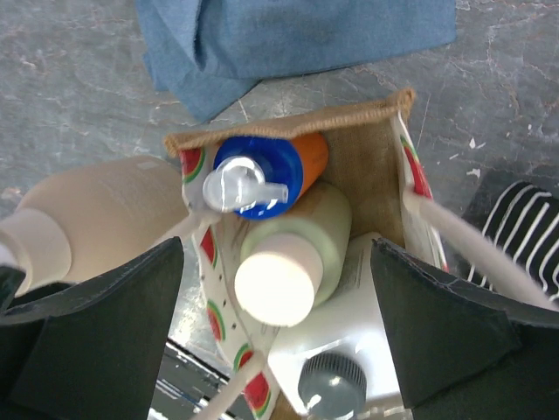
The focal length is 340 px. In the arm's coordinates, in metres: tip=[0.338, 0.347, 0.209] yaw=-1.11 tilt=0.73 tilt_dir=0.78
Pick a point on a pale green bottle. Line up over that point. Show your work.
Pale green bottle: at (278, 278)
Where the gripper would land: (311, 210)
Offset right in the image: about -0.009 m
Offset up in the image: about -0.029 m
Image right, in the arm's axes = (cos(yaw), sin(yaw)) = (cos(-1.11), sin(-1.11)) = (0.445, -0.896)
Image up, in the arm's axes = (-sin(yaw), cos(yaw)) = (0.896, 0.445)
Move = offset right * image right + offset up * image up = -0.009 * (0.445, -0.896) + (-0.029) * (0.896, 0.445) = (-0.030, -0.005) m
Goal = tip + move = (0.338, 0.347) + (-0.030, -0.005) = (0.308, 0.342) m
Distance to move = sqrt((-0.030)^2 + (-0.005)^2) = 0.030 m
Lined up already (within 0.02 m)? 0.030 >= 0.02, so no
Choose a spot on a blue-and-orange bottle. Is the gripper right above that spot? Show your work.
Blue-and-orange bottle: at (279, 161)
Where the gripper would land: (311, 210)
Offset right in the image: about -0.011 m
Offset up in the image: about 0.036 m
Image right, in the arm's axes = (cos(yaw), sin(yaw)) = (cos(-1.11), sin(-1.11)) = (0.445, -0.896)
Image up, in the arm's axes = (-sin(yaw), cos(yaw)) = (0.896, 0.445)
Move = offset right * image right + offset up * image up = -0.011 * (0.445, -0.896) + 0.036 * (0.896, 0.445) = (0.027, 0.026) m
Goal = tip + move = (0.338, 0.347) + (0.027, 0.026) = (0.365, 0.373) m
Distance to move = sqrt(0.027^2 + 0.026^2) = 0.037 m
Lined up (within 0.02 m)? 0.037 >= 0.02, so no
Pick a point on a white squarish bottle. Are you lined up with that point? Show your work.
White squarish bottle: at (349, 325)
Where the gripper would land: (311, 210)
Offset right in the image: about 0.032 m
Offset up in the image: about -0.053 m
Image right, in the arm's axes = (cos(yaw), sin(yaw)) = (cos(-1.11), sin(-1.11)) = (0.445, -0.896)
Image up, in the arm's axes = (-sin(yaw), cos(yaw)) = (0.896, 0.445)
Move = offset right * image right + offset up * image up = 0.032 * (0.445, -0.896) + (-0.053) * (0.896, 0.445) = (-0.033, -0.052) m
Goal = tip + move = (0.338, 0.347) + (-0.033, -0.052) = (0.305, 0.295) m
Distance to move = sqrt((-0.033)^2 + (-0.052)^2) = 0.062 m
Lined up (within 0.02 m)? 0.062 >= 0.02, so no
